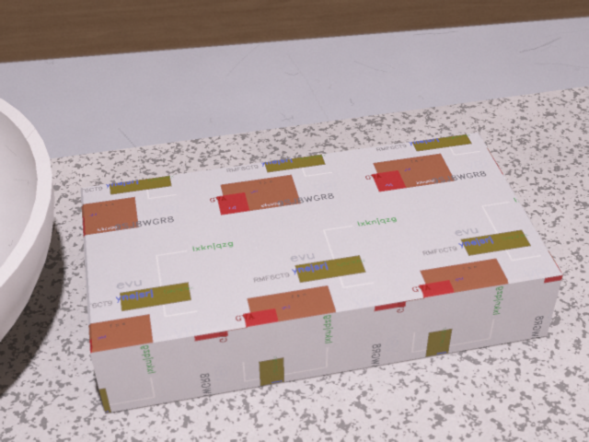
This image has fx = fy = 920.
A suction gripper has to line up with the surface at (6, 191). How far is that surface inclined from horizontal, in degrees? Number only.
58
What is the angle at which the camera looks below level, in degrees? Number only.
42
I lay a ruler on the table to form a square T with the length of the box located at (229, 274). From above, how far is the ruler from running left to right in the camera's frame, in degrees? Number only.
79
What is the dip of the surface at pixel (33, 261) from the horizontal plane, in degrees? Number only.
82
